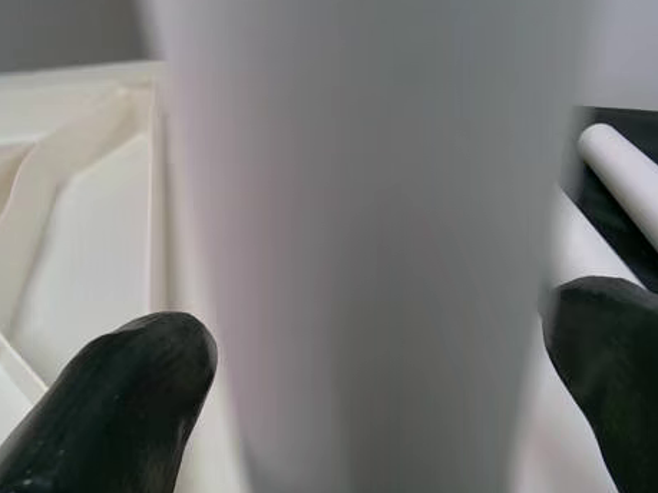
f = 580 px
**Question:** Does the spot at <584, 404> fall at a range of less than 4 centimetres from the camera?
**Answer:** No.

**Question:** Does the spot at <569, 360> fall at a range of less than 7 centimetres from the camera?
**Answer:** No.

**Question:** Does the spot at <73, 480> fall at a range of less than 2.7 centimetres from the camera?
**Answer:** No.

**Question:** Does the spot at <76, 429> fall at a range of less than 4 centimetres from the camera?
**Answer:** No.

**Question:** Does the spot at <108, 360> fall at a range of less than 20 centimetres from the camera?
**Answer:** Yes.

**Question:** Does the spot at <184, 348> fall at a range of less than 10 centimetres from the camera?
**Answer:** Yes.

